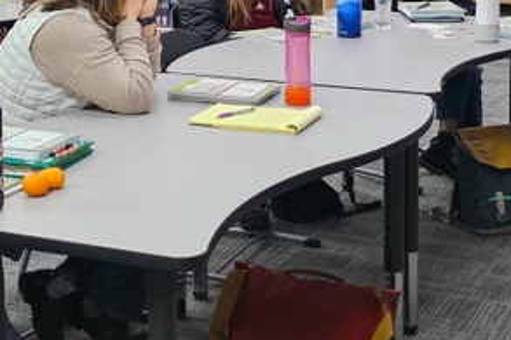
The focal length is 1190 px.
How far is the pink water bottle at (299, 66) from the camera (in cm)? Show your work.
Opposite edges: (298, 15), (297, 107)
True size: about 22.6 cm
Size in the image = sqrt((298 - 297)^2 + (107 - 15)^2) = 92 px
Depth = focal length * true size / size in the image = 1190 * 22.6 / 92 = 292.3 cm
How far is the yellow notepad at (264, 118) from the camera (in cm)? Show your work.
Opposite edges: (190, 118), (316, 120)
True size: about 29.2 cm
Size in the image = sqrt((316 - 190)^2 + (120 - 118)^2) = 126 px
Depth = focal length * true size / size in the image = 1190 * 29.2 / 126 = 275.8 cm
